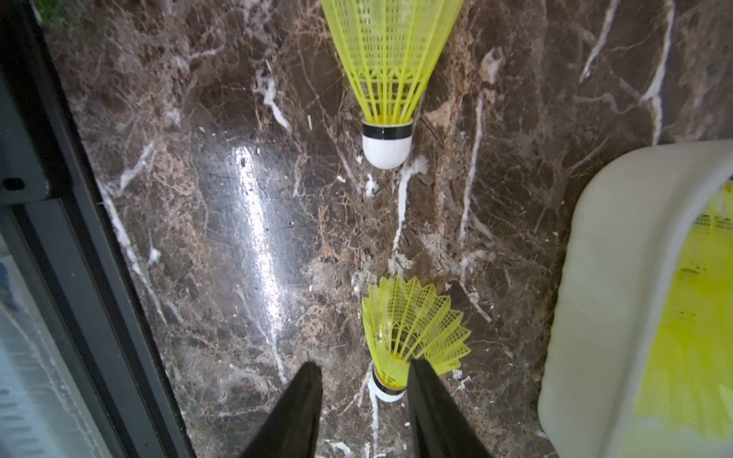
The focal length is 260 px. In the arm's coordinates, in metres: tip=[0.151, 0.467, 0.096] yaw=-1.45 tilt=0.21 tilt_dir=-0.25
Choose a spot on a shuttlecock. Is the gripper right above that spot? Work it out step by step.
Shuttlecock: pixel (390, 35)
Where the gripper would land: (357, 273)
Error right in the picture ≈ 0.011 m
Error up in the picture ≈ 0.114 m
Picture right, in the arm's axes = (cos(yaw), sin(yaw)) = (cos(-1.45), sin(-1.45)) = (0.121, -0.993)
Picture up, in the arm's axes = (-sin(yaw), cos(yaw)) = (0.993, 0.121)
Move = error right × picture right + error up × picture up = 0.011 × (0.121, -0.993) + 0.114 × (0.993, 0.121) = (0.115, 0.003) m
New position = tip + move = (0.151, 0.467) + (0.115, 0.003) = (0.266, 0.470) m
Length of the move = √(0.115² + 0.003²) = 0.115 m
Lined up (within 0.02 m)? 0.115 ≥ 0.02, so no
